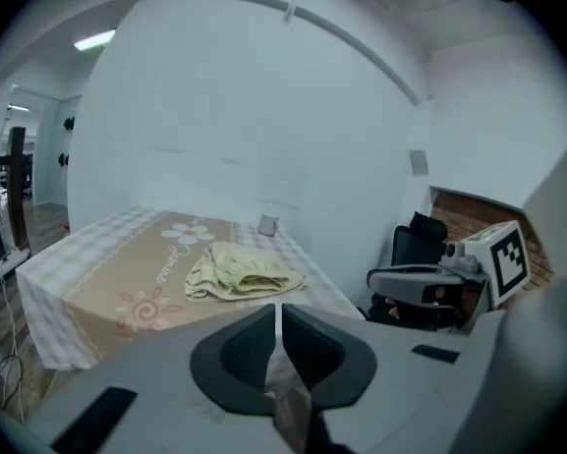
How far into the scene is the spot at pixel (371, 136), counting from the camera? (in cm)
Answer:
about 80.2 cm
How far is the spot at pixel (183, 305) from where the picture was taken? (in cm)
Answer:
about 19.8 cm
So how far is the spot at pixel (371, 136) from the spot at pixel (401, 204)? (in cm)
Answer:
about 63.7 cm
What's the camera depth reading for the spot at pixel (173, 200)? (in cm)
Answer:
about 58.0 cm
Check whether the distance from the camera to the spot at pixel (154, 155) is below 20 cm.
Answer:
no
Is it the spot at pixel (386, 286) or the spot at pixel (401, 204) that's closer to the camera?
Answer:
the spot at pixel (386, 286)
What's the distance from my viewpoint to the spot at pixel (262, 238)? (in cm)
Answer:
about 60.4 cm
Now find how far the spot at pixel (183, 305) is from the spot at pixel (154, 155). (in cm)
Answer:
about 67.8 cm
